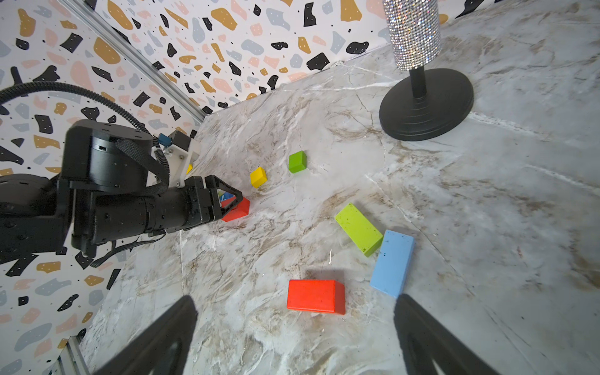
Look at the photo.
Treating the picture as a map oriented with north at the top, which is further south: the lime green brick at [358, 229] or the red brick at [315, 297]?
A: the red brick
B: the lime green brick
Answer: A
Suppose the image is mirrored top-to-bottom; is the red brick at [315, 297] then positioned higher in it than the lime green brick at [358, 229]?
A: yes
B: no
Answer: A
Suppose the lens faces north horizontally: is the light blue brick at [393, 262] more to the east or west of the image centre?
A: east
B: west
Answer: A
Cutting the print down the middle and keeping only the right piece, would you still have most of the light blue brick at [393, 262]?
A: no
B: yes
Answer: B
